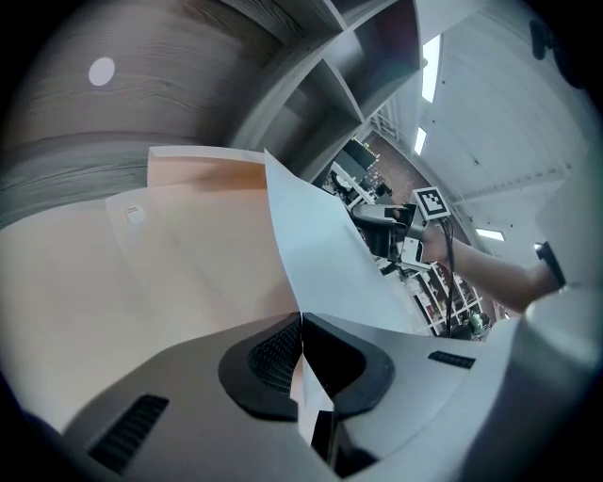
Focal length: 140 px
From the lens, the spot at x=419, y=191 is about 0.21m away.
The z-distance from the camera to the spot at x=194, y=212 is 0.15m.
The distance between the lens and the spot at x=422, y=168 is 3.07m.
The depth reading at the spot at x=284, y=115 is 0.32m.
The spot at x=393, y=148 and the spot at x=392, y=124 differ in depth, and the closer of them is the spot at x=392, y=124.
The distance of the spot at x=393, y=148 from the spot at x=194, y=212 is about 5.27m.
